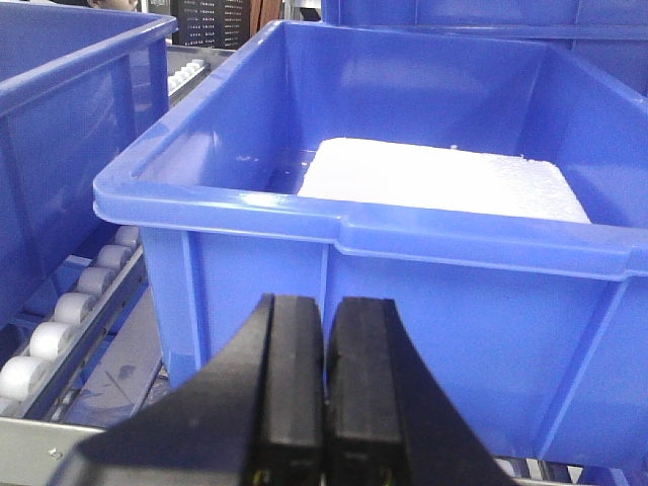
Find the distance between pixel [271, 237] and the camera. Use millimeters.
216 mm
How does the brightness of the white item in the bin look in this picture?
It looks very bright and washed out, with little surface detail visible.
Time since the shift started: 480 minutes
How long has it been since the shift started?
480 minutes
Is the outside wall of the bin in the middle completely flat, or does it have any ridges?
It has raised vertical ridges running down its smooth plastic wall.
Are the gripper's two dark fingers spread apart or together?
They are together or very nearly so, so the gripper looks closed.
